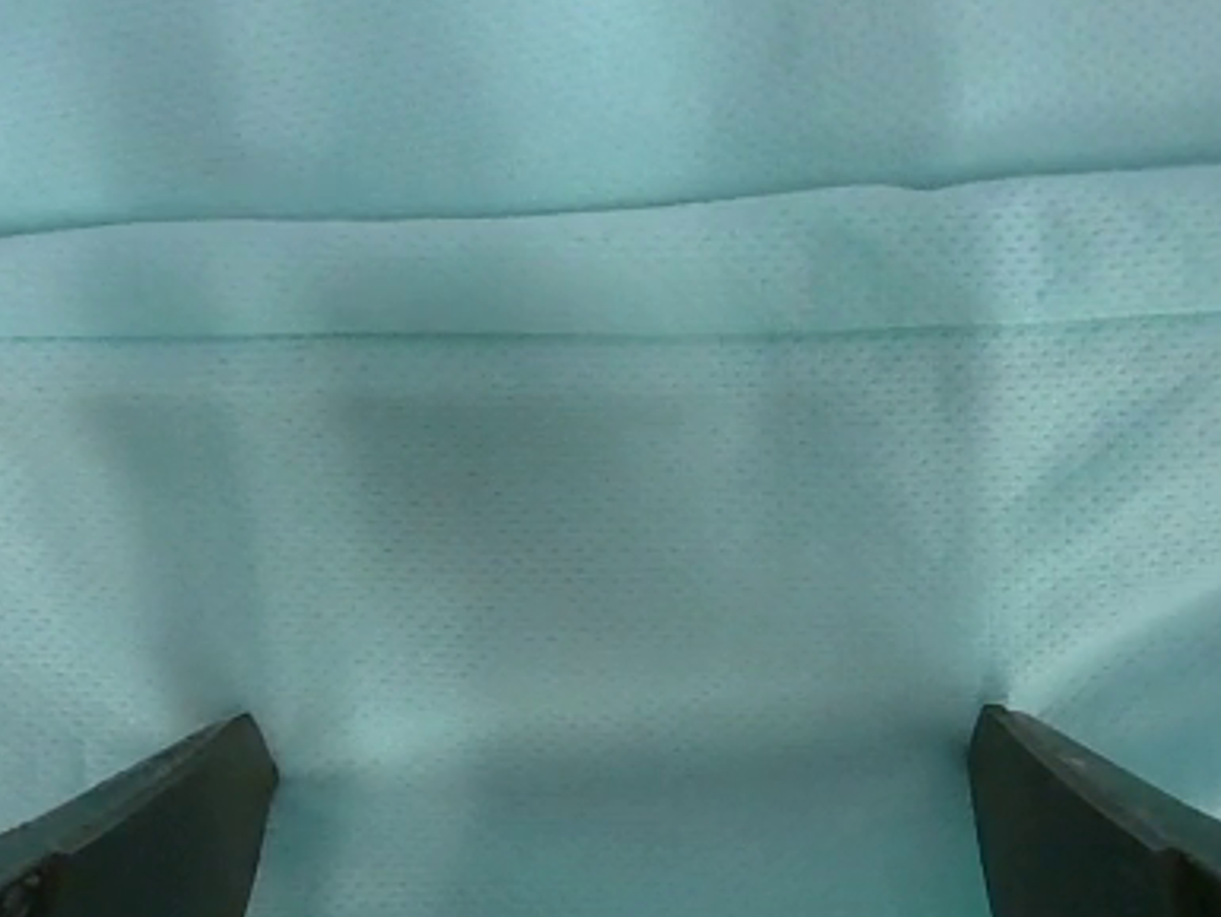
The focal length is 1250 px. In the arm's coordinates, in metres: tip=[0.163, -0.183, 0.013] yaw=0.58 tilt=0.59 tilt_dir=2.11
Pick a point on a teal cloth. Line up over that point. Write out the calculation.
Teal cloth: at (604, 328)
Going straight down, the gripper lands at: (613, 750)
Offset right in the picture ≈ -0.001 m
Offset up in the picture ≈ 0.050 m
Picture right, in the arm's axes = (cos(yaw), sin(yaw)) = (cos(0.58), sin(0.58)) = (0.836, 0.548)
Picture up, in the arm's axes = (-sin(yaw), cos(yaw)) = (-0.548, 0.836)
Move = offset right × picture right + offset up × picture up = -0.001 × (0.836, 0.548) + 0.050 × (-0.548, 0.836) = (-0.028, 0.041) m
New position = tip + move = (0.163, -0.183) + (-0.028, 0.041) = (0.135, -0.142) m
Length of the move = √((-0.028)² + 0.041²) = 0.050 m
Lined up to begin with (within 0.02 m)? 0.050 ≥ 0.02, so no
